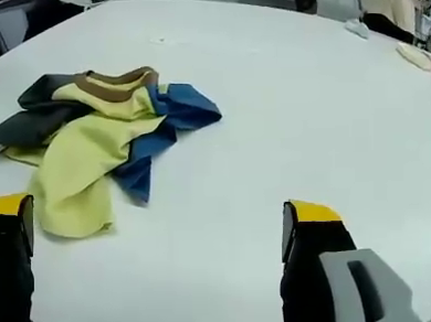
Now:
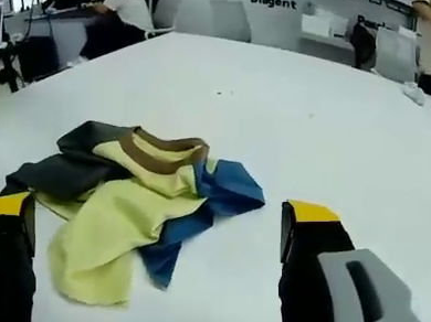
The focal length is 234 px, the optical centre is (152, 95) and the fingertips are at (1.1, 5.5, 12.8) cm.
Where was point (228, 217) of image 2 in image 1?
[189, 132]
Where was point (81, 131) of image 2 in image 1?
[38, 85]
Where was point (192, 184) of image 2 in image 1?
[149, 104]
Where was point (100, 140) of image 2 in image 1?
[57, 86]
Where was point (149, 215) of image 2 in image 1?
[114, 136]
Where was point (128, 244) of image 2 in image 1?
[100, 166]
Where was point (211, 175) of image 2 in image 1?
[165, 95]
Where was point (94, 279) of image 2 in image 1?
[75, 209]
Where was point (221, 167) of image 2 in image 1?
[173, 89]
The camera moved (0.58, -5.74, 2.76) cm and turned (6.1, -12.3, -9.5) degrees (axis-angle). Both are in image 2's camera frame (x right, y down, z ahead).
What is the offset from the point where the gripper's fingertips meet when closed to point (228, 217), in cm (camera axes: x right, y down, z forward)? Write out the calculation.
Same point in image 1: (189, 132)
Lens distortion: too large to triangulate
Estimated depth ≈ 24.4 cm
Right of the camera ≈ 9.2 cm
Down from the camera ≈ 14.9 cm
From the fingertips = (right, down, depth) − fingertips = (9.2, 14.9, 24.4) − (1.1, 5.5, 12.8) = (8.1, 9.4, 11.6) cm
Would the fingertips close on that exact spot? no
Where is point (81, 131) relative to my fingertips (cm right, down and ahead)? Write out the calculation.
Same point in image 1: (38, 85)
Lens distortion: too large to triangulate
Estimated depth ≈ 34.7 cm
Right of the camera ≈ -11.0 cm
Down from the camera ≈ 5.7 cm
From the fingertips = (right, down, depth) − fingertips = (-11.0, 5.7, 34.7) − (1.1, 5.5, 12.8) = (-12.1, 0.2, 21.9) cm
Would the fingertips close on that exact spot? no
